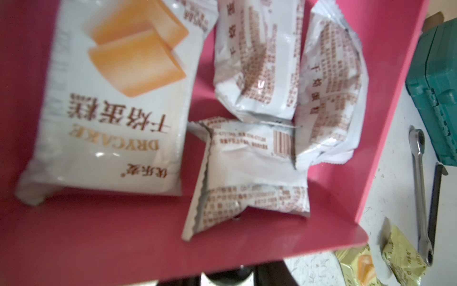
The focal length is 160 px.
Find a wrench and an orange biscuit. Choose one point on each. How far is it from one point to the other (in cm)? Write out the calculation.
Wrench: at (416, 133), depth ≈ 30.0 cm
Orange biscuit: at (135, 62), depth ≈ 5.6 cm
Gap in the image plane ≈ 38.9 cm
Depth gap = 30.0 - 5.6 = 24.4 cm
Straight-line distance = √(gap in the image plane² + depth gap²) = √(38.9² + 24.4²) = 45.9 cm
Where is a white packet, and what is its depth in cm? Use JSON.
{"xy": [127, 47], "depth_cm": 5.5}
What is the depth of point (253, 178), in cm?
6.6
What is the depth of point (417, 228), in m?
0.292
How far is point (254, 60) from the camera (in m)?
0.071
